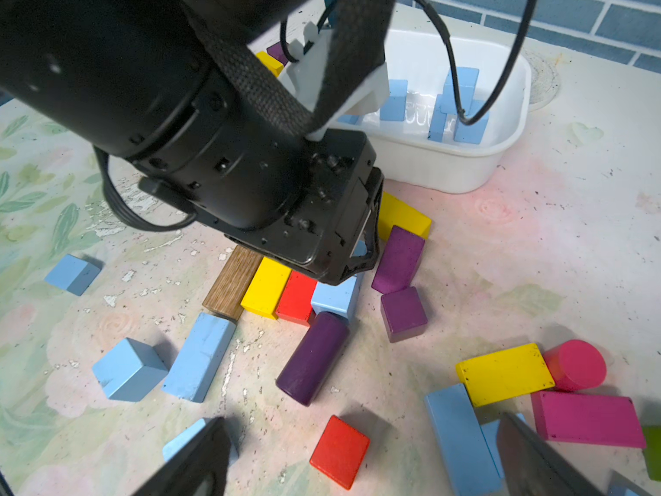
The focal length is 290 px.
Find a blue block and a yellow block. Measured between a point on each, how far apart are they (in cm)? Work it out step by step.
Blue block: at (191, 375), depth ≈ 22.3 cm
Yellow block: at (508, 373), depth ≈ 21.0 cm
Offset across the image ≈ 23.5 cm
Depth offset = 22.3 - 21.0 = 1.3 cm
Straight-line distance = √(offset across the image² + depth offset²) = √(23.5² + 1.3²) = 23.5 cm
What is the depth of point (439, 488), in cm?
19.4
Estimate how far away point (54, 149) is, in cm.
37.5
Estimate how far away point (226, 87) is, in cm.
9.6
